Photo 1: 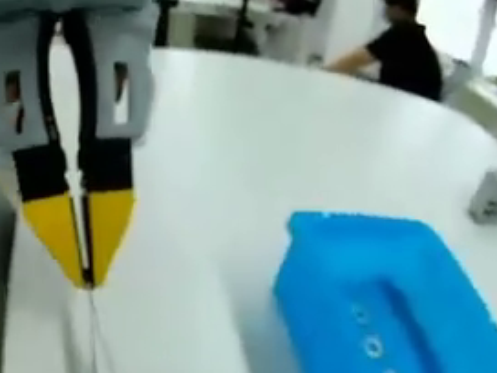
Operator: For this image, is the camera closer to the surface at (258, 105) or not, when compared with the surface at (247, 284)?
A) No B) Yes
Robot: A
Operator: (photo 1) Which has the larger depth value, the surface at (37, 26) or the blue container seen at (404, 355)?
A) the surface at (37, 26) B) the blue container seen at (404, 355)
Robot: B
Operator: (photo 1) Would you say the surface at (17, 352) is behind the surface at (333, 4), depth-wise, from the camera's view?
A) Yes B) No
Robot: B
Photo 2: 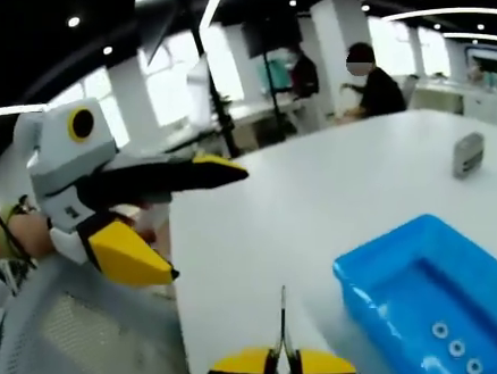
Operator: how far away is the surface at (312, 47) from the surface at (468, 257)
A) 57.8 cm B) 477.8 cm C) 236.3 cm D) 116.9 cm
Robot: B
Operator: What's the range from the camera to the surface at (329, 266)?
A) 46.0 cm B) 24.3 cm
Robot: B
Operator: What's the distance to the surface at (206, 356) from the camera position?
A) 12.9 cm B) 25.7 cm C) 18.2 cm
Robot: C
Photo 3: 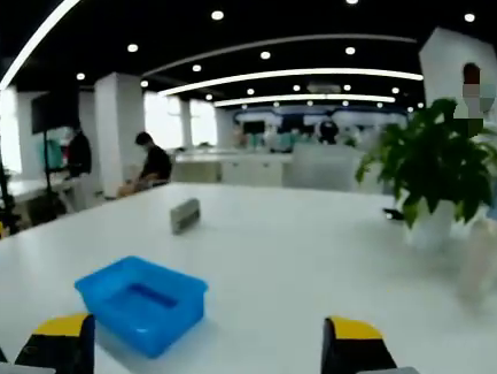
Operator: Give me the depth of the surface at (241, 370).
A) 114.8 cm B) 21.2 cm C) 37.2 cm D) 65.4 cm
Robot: B
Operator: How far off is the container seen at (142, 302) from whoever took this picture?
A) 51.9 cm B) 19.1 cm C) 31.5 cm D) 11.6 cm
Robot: C
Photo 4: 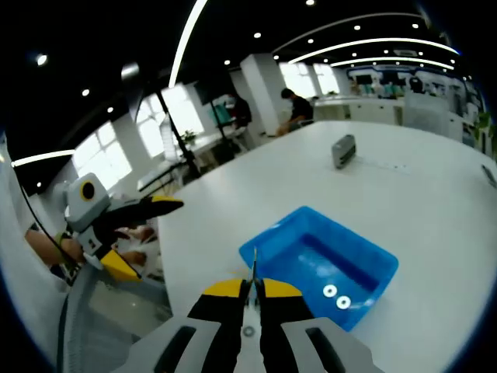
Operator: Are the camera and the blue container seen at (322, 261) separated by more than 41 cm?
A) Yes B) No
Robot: B
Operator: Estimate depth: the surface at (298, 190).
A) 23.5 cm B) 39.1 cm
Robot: B
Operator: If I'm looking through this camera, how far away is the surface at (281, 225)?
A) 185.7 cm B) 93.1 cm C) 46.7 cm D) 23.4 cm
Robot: D
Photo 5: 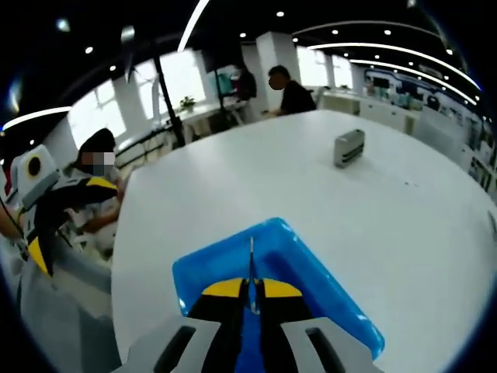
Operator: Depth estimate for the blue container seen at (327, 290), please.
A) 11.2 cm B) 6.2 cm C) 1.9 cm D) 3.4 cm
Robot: A
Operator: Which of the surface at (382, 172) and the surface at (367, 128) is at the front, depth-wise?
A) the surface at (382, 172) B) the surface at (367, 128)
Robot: A
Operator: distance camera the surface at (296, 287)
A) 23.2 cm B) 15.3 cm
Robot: B
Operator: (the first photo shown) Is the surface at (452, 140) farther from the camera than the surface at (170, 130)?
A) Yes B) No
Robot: A
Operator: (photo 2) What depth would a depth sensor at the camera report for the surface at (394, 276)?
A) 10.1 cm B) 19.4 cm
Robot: B
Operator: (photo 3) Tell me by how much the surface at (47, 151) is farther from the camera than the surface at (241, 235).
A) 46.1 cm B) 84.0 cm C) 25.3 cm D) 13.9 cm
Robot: B
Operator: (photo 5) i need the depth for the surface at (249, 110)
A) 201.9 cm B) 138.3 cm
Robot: A
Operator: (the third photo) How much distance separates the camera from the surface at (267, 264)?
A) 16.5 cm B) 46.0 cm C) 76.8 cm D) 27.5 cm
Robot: B
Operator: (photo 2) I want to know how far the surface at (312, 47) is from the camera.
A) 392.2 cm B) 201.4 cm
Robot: A
